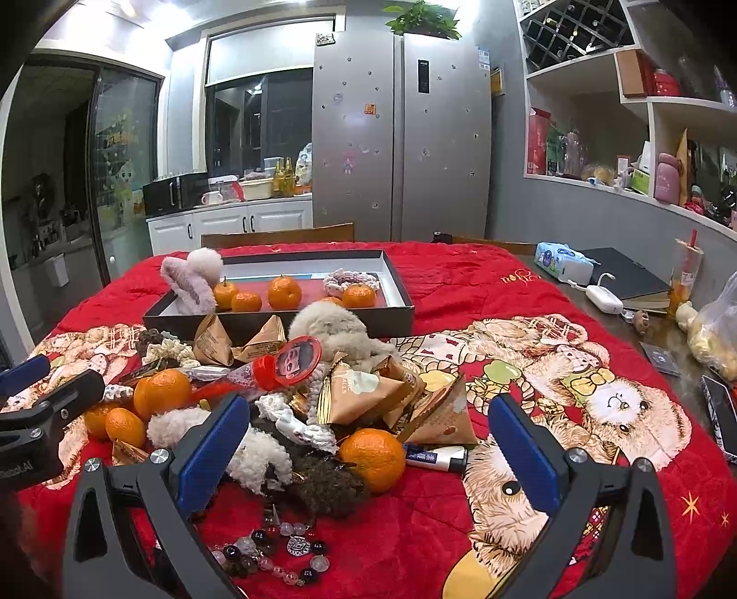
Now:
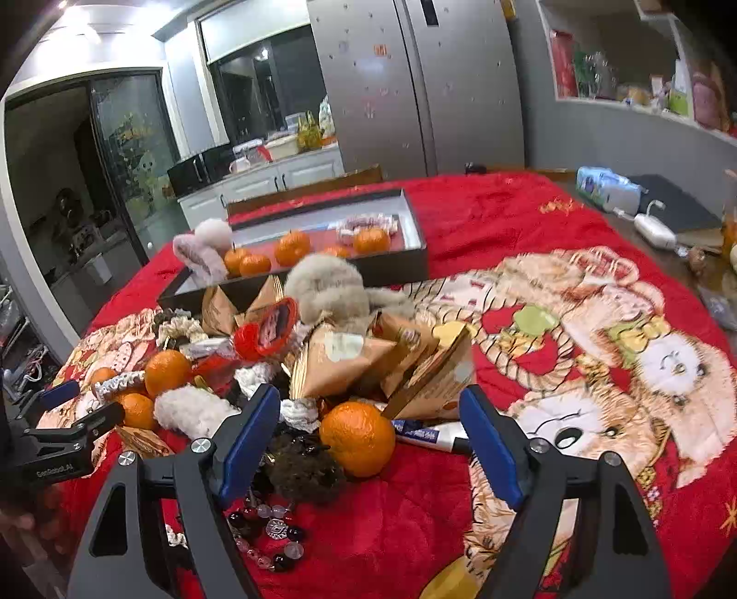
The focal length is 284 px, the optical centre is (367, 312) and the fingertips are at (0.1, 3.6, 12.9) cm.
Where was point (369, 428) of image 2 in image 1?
[390, 448]
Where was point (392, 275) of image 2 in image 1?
[378, 329]
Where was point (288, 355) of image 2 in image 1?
[300, 388]
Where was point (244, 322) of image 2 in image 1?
[242, 354]
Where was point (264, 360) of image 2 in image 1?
[280, 390]
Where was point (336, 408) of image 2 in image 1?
[355, 433]
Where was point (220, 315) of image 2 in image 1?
[217, 345]
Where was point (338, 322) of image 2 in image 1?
[350, 362]
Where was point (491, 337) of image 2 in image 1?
[468, 384]
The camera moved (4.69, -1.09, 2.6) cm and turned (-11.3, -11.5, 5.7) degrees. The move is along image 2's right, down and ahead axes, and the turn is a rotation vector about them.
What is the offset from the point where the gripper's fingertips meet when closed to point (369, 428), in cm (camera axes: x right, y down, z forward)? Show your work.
Same point in image 1: (390, 448)
Lens distortion: small
With the camera's turn undone = (390, 448) rotated by (11.3, 11.5, -5.7) degrees = (456, 383)
Disparity in x = 456 - 369 = 87 px
Pixels from centre = 456 - 367 = 89 px
Depth = (focal length * move right - pixels from centre * move ahead) / disparity = (284 * 4.69 - 89 * 2.6) / 87 = (1331.96 - 231.4) / 87 = 1100.56 / 87 = 12.7 cm
Right of the camera: about 0.1 cm
Down from the camera: about 5.5 cm
Offset = (right, down, depth) - fingertips = (0.1, 5.5, 12.7) - (0.1, 3.6, 12.9) = (0.0, 1.9, -0.2) cm
Between the fingers? maybe
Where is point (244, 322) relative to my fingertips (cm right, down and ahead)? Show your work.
Same point in image 1: (242, 354)
Lens distortion: small
With the camera's turn undone = (242, 354) rotated by (11.3, 11.5, -5.7) degrees = (308, 305)
Disparity in x = 308 - 244 = 64 px
Pixels from centre = 308 - 367 = -59 px
Depth = (focal length * move right - pixels from centre * move ahead) / disparity = (284 * 4.69 - (-59) * 2.6) / 64 = (1331.96 - (-153.4)) / 64 = 1485.36 / 64 = 23.2 cm
Right of the camera: about -10.8 cm
Down from the camera: about 0.9 cm
Offset = (right, down, depth) - fingertips = (-10.8, 0.9, 23.2) - (0.1, 3.6, 12.9) = (-10.9, -2.7, 10.3) cm
Between the fingers? no
